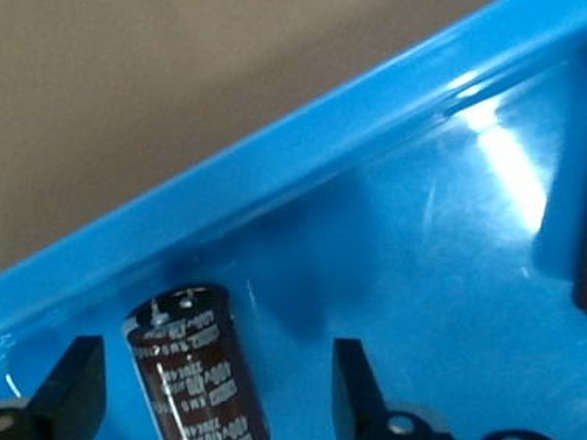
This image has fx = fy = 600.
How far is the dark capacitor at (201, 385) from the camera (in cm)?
15.9
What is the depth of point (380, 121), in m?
0.13
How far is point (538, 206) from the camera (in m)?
0.16
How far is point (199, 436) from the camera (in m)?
0.15
